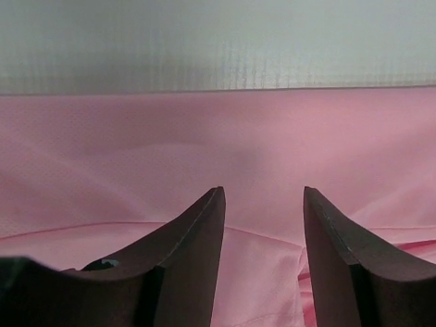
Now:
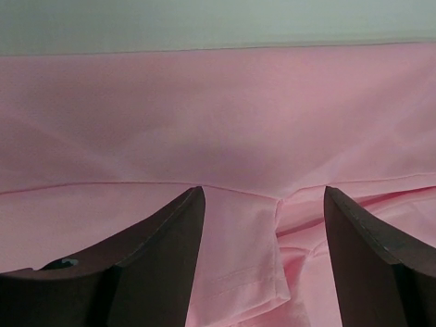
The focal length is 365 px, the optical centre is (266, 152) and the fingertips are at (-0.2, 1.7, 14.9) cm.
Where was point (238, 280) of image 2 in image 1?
out of view
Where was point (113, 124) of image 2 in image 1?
[143, 165]
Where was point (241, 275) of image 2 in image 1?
[259, 322]
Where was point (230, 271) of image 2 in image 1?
[249, 319]
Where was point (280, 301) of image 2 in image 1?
out of view
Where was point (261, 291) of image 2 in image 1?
out of view
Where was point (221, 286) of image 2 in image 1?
out of view
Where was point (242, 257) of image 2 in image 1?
[262, 305]
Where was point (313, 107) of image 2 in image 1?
[349, 152]
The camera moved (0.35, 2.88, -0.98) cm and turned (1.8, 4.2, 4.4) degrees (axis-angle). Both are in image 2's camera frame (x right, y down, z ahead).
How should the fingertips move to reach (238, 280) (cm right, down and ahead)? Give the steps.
Match in image 1: out of view, so can't triangulate
Depth by eye ≈ 19.2 cm
Right of the camera = (x − centre x) × depth / focal length = (238 − 266) × 19.2 / 365 = -1.5 cm
Down from the camera = (y − centre y) × depth / focal length = (280 − 152) × 19.2 / 365 = 6.7 cm
Offset = (right, down, depth) − fingertips = (-1.5, 6.7, 19.2) − (-0.2, 1.7, 14.9) = (-1.3, 5.0, 4.3) cm
Would closing now pinch that exact spot? no
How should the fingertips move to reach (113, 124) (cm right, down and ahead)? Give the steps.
Match in image 1: (143, 165)
Lens distortion: small
Corrected for the turn = (143, 165) rotated by (-1.8, -4.2, -4.4) degrees = (114, 188)
Disparity in y = 188 − 124 = 64 px
Pixels from centre = 188 − 152 = 36 px
Depth = (focal length × move down − pixels from centre × move ahead) / disparity = (365 × 2.88 − 36 × (-0.98)) / 64 = (1051.2 − (-35.28)) / 64 = 1086.48 / 64 = 17.0 cm
Right of the camera = (x − centre x) × depth / focal length = (113 − 266) × 17.0 / 365 = -7.1 cm
Down from the camera = (y − centre y) × depth / focal length = (124 − 152) × 17.0 / 365 = -1.3 cm
Offset = (right, down, depth) − fingertips = (-7.1, -1.3, 17.0) − (-0.2, 1.7, 14.9) = (-6.9, -3.0, 2.1) cm
Would closing now pinch that exact spot? no
